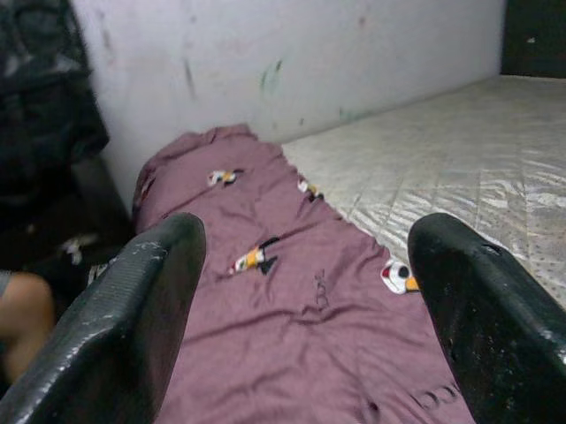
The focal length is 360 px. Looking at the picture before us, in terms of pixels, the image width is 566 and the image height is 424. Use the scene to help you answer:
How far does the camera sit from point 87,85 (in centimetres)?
100.1

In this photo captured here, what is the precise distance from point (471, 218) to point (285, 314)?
449 mm

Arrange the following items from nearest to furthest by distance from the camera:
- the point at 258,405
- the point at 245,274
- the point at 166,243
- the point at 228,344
the point at 166,243
the point at 258,405
the point at 228,344
the point at 245,274

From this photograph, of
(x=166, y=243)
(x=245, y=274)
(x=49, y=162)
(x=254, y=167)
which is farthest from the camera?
(x=254, y=167)

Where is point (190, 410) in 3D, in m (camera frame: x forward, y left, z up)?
(0.478, 0.126, -0.265)

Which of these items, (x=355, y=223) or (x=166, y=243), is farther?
(x=355, y=223)

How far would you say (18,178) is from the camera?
87.2 cm

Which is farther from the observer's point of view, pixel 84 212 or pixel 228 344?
pixel 84 212

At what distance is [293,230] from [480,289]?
2.453ft

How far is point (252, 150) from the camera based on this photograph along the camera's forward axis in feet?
4.113

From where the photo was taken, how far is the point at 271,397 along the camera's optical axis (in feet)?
1.525

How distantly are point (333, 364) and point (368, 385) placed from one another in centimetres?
7.2

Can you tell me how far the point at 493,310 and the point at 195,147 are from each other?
51.10 inches

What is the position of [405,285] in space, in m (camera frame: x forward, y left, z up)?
(0.600, -0.199, -0.124)

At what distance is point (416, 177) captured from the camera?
97.1cm

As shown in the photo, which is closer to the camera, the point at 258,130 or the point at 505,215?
the point at 505,215

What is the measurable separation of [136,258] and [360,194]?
2.980 ft

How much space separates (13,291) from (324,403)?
0.686m

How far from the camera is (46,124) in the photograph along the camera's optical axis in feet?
2.837

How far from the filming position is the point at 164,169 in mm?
1220

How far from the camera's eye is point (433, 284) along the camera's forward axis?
0.089 metres

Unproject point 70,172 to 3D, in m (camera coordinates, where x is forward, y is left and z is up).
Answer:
(0.931, 0.555, 0.099)

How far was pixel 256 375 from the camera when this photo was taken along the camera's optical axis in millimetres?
501
